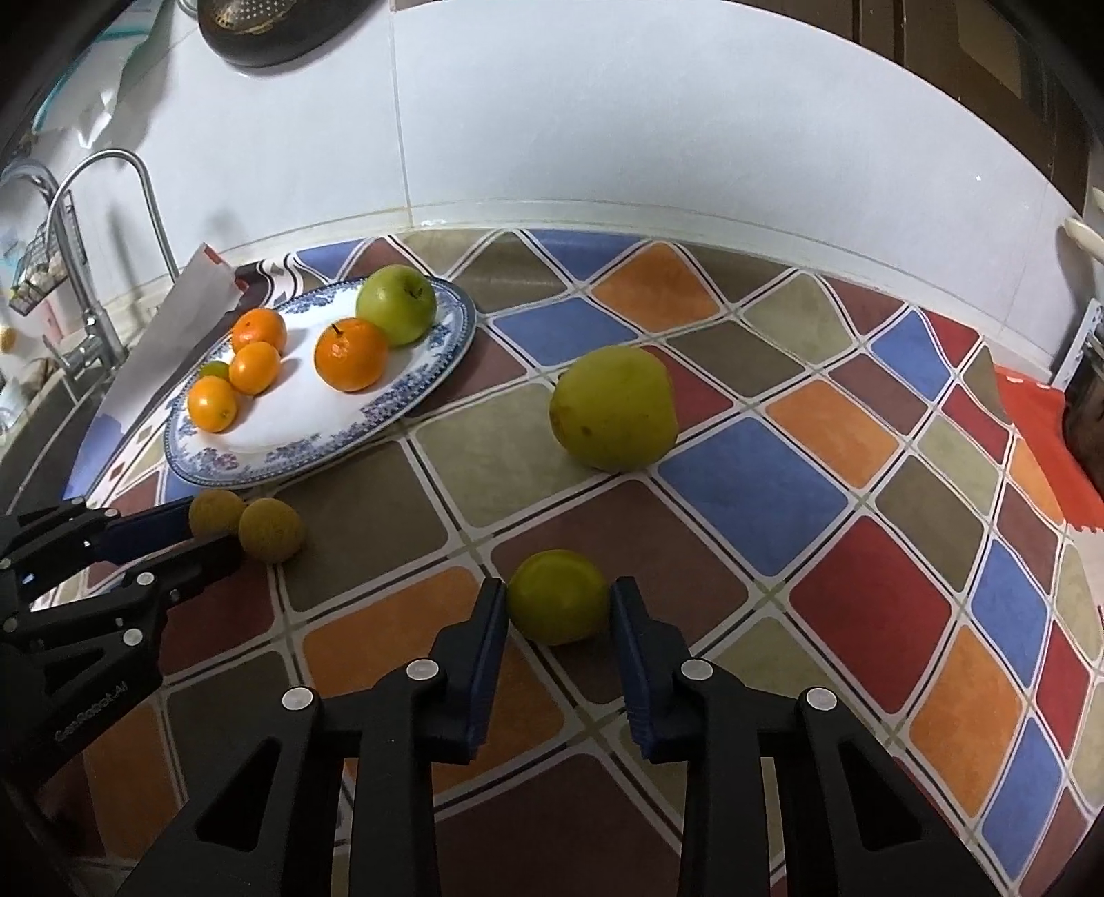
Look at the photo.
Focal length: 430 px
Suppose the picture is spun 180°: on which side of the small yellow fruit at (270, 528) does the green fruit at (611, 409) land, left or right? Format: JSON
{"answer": "left"}

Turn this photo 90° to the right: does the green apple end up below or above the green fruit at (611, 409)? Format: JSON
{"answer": "above"}

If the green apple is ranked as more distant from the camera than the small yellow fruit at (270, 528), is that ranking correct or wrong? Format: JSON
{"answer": "correct"}

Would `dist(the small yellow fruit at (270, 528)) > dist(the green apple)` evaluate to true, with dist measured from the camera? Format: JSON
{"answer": "no"}

